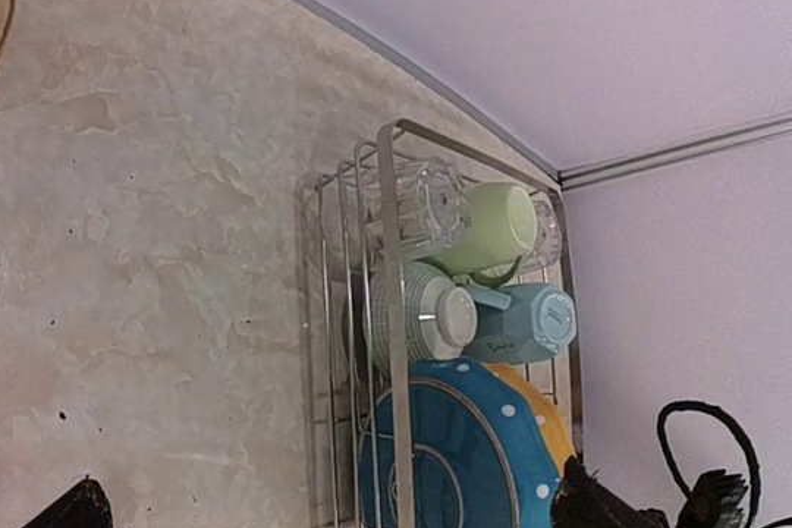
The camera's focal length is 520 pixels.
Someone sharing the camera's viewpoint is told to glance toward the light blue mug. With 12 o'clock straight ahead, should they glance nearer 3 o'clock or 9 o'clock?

3 o'clock

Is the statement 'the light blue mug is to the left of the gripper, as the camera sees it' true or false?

false

